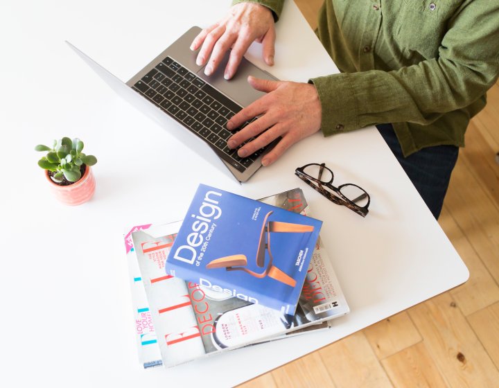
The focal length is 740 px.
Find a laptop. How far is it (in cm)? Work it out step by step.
Pixel: (193, 101)
Edges: (68, 43), (268, 149)
Apparent span = √((268 - 68)² + (149 - 43)²) = 226 px
Actual span ≈ 39.9 cm
Depth = focal length × actual span / apparent span = 740 × 39.9 / 226 = 130.6 cm
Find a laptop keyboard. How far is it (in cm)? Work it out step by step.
Pixel: (195, 107)
Edges: (152, 70), (254, 160)
Apparent span = √((254 - 152)² + (160 - 70)²) = 136 px
Actual span ≈ 24.1 cm
Depth = focal length × actual span / apparent span = 740 × 24.1 / 136 = 131.1 cm
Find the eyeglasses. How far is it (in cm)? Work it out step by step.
Pixel: (333, 192)
Edges: (298, 168), (368, 207)
Apparent span = √((368 - 298)² + (207 - 168)²) = 80 px
Actual span ≈ 13.4 cm
Depth = focal length × actual span / apparent span = 740 × 13.4 / 80 = 124.0 cm
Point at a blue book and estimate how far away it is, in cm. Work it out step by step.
Pixel: (244, 248)
Edges: (179, 231), (308, 266)
Apparent span = √((308 - 179)² + (266 - 231)²) = 134 px
Actual span ≈ 20.2 cm
Depth = focal length × actual span / apparent span = 740 × 20.2 / 134 = 111.6 cm
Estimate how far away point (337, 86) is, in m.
1.307
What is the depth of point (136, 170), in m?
1.257
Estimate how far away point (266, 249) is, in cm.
112.1
